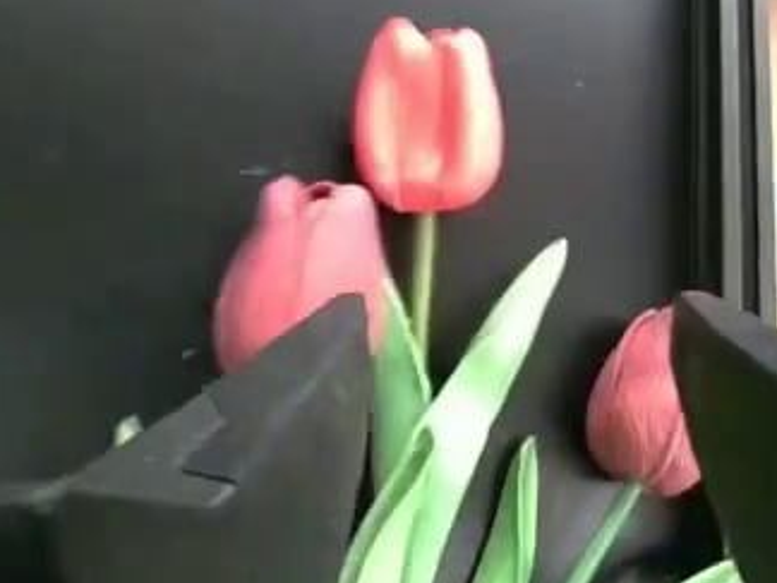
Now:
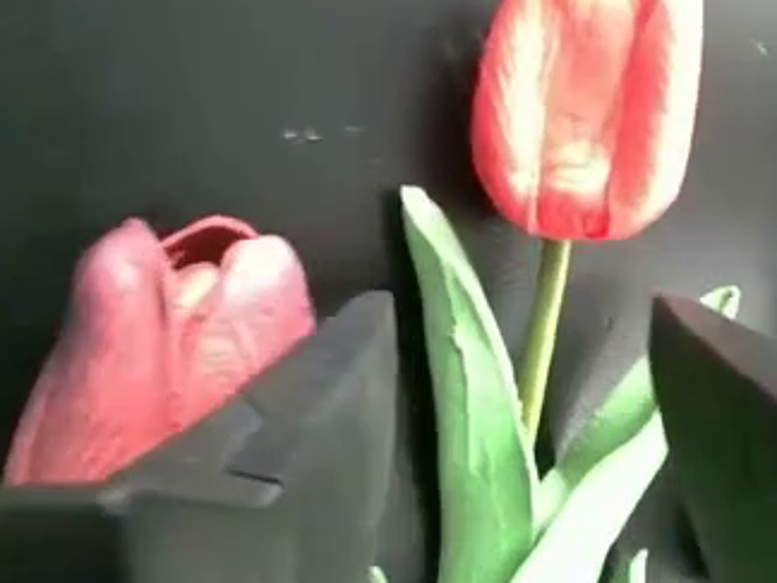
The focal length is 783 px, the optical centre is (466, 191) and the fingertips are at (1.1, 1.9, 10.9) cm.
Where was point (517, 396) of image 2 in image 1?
[405, 314]
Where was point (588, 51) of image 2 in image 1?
[418, 93]
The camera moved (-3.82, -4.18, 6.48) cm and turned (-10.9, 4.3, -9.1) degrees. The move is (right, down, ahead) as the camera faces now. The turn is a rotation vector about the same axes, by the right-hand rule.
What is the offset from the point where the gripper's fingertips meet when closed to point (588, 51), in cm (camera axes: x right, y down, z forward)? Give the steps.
Same point in image 1: (418, 93)
Lens distortion: small
With the camera's turn undone = (418, 93) rotated by (10.9, -4.3, 9.1) degrees = (384, -76)
Disparity in x = 384 − 588 = -204 px
Pixels from centre = 384 − 466 = -82 px
Depth = (focal length × move right − pixels from centre × move ahead) / disparity = (783 × (-3.82) − (-82) × 6.48) / (-204) = (-2991.06 − (-531.36)) / (-204) = -2459.7 / (-204) = 12.1 cm
Right of the camera = (x − centre x) × depth / focal length = (588 − 466) × 12.1 / 783 = 1.9 cm
Down from the camera = (y − centre y) × depth / focal length = (51 − 191) × 12.1 / 783 = -2.2 cm
Offset = (right, down, depth) − fingertips = (1.9, -2.2, 12.1) − (1.1, 1.9, 10.9) = (0.8, -4.1, 1.2) cm
Between the fingers? no
